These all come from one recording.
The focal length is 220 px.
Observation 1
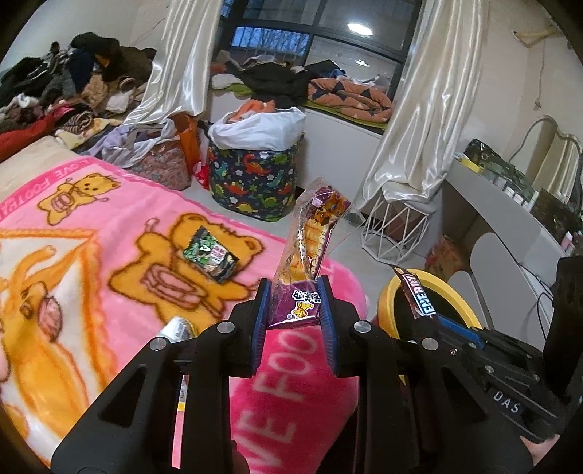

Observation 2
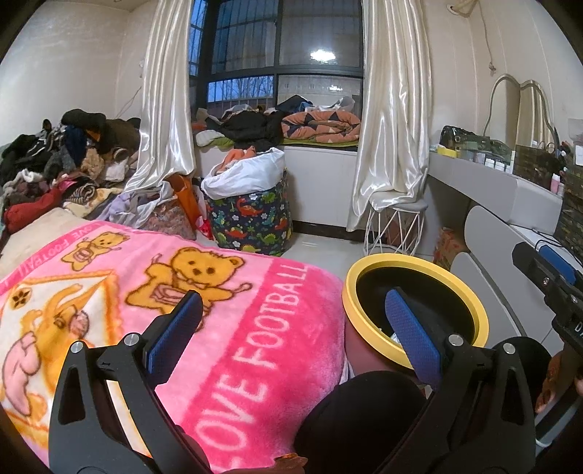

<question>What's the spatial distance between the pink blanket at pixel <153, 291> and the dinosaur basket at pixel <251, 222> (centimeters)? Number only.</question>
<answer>91.7</answer>
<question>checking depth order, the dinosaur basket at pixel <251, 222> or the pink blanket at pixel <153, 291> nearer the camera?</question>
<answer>pink blanket</answer>
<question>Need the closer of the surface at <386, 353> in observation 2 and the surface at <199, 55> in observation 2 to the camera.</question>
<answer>surface at <386, 353> in observation 2</answer>
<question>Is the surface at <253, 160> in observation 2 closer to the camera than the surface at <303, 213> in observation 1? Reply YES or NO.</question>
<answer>NO.</answer>
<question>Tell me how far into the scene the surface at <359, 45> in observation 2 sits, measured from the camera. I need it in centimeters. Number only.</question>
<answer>156.3</answer>
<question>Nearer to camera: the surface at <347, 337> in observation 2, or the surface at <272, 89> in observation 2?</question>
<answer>surface at <347, 337> in observation 2</answer>
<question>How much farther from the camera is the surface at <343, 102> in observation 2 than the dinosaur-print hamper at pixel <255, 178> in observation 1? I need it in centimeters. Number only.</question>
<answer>30.3</answer>
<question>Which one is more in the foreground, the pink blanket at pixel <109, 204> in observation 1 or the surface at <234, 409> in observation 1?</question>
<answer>surface at <234, 409> in observation 1</answer>
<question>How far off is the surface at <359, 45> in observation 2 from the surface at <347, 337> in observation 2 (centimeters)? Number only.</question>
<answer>242.7</answer>
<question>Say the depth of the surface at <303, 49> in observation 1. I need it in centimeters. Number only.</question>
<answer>161.5</answer>
